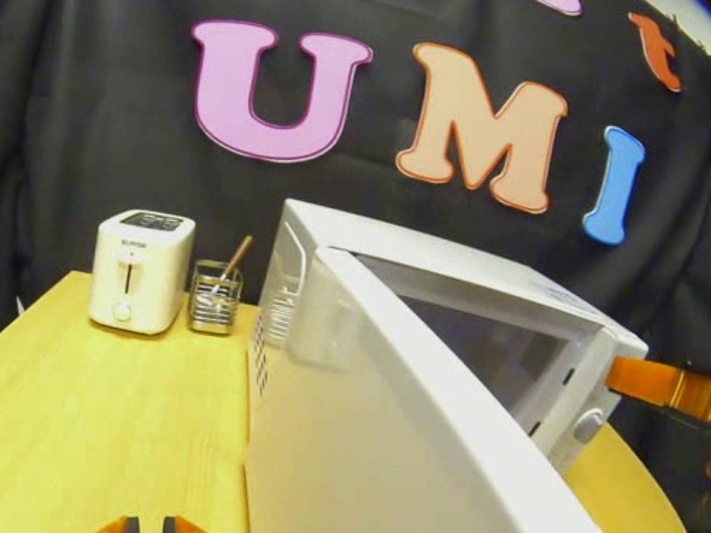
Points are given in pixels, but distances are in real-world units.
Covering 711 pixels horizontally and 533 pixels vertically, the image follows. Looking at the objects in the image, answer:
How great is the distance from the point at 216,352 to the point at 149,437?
23.4 centimetres

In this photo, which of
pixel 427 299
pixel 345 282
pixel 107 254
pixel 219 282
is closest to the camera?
pixel 345 282

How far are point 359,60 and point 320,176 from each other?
0.268m

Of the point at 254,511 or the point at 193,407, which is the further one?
the point at 193,407

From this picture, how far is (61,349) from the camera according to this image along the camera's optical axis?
0.451 m

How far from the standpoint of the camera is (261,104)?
78.9 centimetres

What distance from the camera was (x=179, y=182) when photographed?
80.5 centimetres

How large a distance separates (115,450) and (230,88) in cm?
72.3

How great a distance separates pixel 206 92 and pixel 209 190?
0.715ft

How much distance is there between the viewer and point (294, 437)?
0.291 meters

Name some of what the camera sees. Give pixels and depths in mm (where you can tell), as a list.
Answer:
- desk (40, 433): 305 mm
- open door (425, 474)
- white toaster (138, 271): 548 mm

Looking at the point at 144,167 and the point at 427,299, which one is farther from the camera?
the point at 144,167

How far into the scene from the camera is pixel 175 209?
0.813 metres

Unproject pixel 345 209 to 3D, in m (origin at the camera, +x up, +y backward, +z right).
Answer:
(0.120, -0.853, -0.014)

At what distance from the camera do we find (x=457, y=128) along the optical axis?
0.826 metres

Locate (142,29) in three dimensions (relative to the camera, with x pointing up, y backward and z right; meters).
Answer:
(0.547, -0.712, -0.342)

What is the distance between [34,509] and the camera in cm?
22.6

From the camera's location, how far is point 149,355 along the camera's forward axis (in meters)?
0.522
